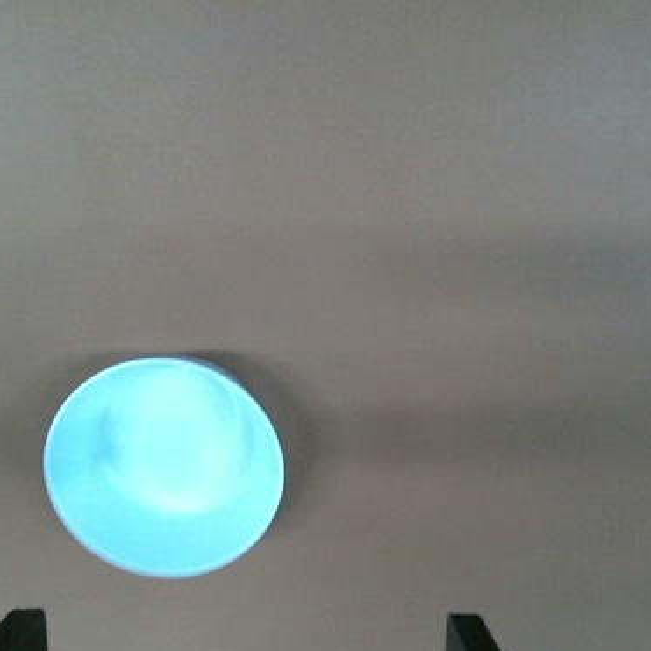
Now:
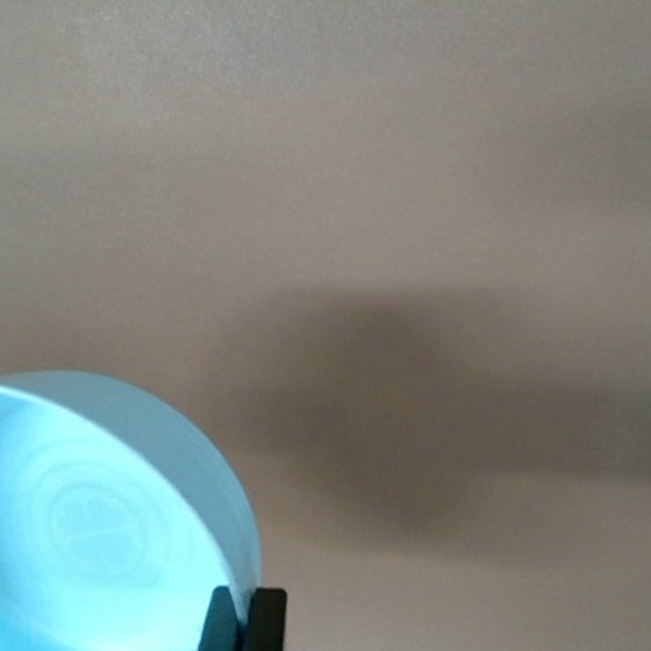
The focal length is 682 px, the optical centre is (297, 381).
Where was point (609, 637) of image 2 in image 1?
[125, 579]
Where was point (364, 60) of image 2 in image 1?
out of view
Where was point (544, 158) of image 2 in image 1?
[23, 235]
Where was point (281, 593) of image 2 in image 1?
on the gripper
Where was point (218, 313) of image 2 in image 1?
out of view
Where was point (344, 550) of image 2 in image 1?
out of view
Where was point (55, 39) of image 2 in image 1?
out of view
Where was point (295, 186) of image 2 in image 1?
out of view
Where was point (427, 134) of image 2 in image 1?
out of view
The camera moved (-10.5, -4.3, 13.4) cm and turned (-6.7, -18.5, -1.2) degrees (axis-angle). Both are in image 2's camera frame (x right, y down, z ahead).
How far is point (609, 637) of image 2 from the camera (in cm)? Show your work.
Same point in image 1: (125, 579)
Lens distortion: small
Corrected for the turn = (125, 579) rotated by (6.7, 18.5, 1.2) degrees = (347, 489)
Disparity in x = 347 - 609 = -262 px
Pixels from centre = 347 - 297 = 50 px
Depth = (focal length * move right - pixels from centre * move ahead) / disparity = (682 * (-10.5) - 50 * 13.4) / (-262) = (-7161 - 670) / (-262) = -7831 / (-262) = 29.9 cm
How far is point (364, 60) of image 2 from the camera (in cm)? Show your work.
Same point in image 1: out of view, so can't triangulate
Depth ≈ 22.9 cm
